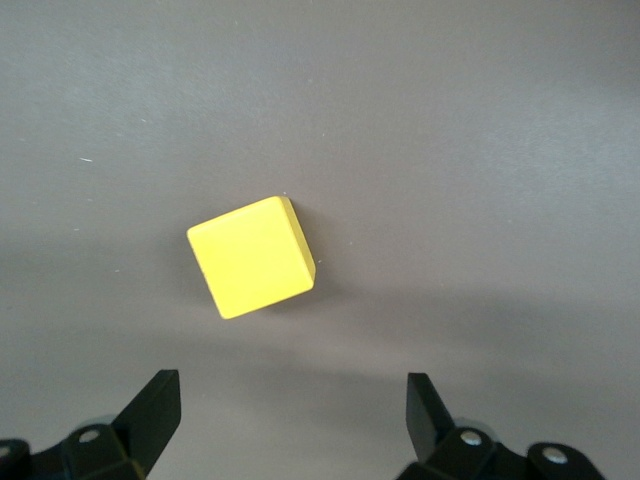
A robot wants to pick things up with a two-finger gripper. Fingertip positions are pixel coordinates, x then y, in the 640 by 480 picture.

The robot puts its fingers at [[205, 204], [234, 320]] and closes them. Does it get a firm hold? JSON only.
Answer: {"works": true}

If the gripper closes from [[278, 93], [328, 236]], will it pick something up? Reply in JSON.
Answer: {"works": false, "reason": "slips"}

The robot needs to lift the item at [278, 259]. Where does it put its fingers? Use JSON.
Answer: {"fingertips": [[244, 188], [275, 310]]}

